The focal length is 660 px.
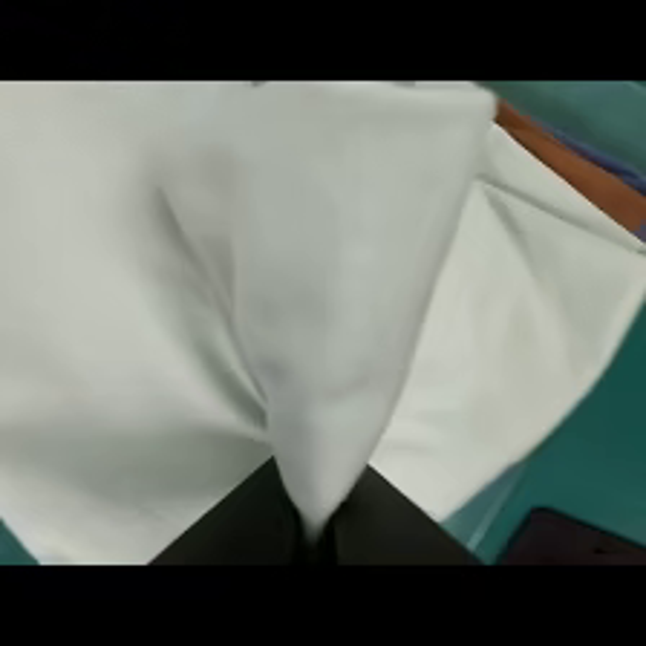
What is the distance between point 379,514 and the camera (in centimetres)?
12.0

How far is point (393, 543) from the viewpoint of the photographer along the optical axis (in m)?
0.11

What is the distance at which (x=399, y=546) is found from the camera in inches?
4.24

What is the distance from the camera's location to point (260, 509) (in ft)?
0.40

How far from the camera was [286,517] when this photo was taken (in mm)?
124

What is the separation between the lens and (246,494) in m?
0.13
